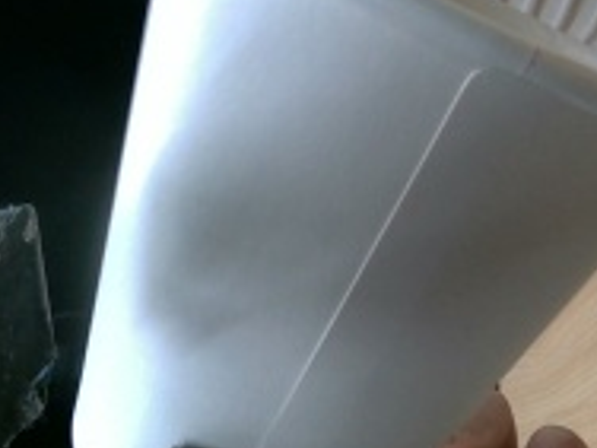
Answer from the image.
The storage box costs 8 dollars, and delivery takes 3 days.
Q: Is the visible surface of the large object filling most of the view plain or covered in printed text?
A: The visible surface is plain.
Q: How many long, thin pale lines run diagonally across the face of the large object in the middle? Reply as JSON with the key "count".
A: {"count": 1}
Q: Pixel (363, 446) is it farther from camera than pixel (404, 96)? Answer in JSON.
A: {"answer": true}
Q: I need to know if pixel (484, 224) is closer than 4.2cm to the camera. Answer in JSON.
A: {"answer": false}
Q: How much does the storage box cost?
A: The storage box costs 8 dollars.
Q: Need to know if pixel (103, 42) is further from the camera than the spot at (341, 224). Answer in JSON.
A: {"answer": true}
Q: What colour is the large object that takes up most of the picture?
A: Silvery grey
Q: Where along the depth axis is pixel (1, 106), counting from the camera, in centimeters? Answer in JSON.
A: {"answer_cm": 144.9}
